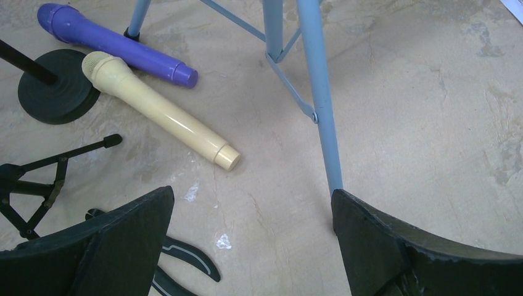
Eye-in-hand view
Question: If the gripper must avoid moving toward the purple microphone seen at <62, 21>, should it shift right or left in the camera image?
A. right B. left
Answer: A

Question: Would the black round-base holder seen at <57, 103> survive a crop that discards the right half of the image?
A. no B. yes
Answer: B

